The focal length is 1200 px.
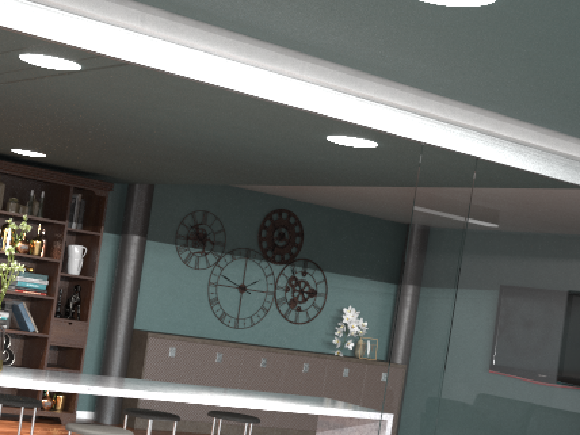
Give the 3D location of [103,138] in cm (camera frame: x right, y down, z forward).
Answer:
(-111, -47, 720)

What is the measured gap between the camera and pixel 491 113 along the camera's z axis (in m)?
4.56

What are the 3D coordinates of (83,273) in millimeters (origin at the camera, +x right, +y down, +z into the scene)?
(-1692, 455, 9789)

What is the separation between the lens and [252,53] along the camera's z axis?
391 cm

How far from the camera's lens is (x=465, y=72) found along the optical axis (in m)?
3.92

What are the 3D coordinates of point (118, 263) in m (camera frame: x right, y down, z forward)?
(-1.46, 0.39, 10.16)

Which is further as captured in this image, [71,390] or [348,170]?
[348,170]

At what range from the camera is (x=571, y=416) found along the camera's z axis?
5.03m

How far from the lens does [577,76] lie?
3.74 meters

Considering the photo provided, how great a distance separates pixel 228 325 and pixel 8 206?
2.55m

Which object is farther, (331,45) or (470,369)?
(470,369)

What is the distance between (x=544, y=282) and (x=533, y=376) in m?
0.38

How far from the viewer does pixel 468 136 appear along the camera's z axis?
459cm

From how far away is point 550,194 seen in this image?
4.90 metres

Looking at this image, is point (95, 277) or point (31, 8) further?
point (95, 277)

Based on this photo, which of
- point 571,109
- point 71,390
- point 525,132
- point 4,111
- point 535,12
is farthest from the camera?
point 4,111

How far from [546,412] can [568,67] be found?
1820mm

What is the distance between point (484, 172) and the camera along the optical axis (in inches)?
184

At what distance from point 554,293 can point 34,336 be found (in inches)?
223

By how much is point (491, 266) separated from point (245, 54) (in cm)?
143

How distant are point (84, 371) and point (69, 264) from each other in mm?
1045

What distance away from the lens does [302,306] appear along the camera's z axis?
11522mm

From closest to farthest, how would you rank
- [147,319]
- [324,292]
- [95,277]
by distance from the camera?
[95,277] < [147,319] < [324,292]
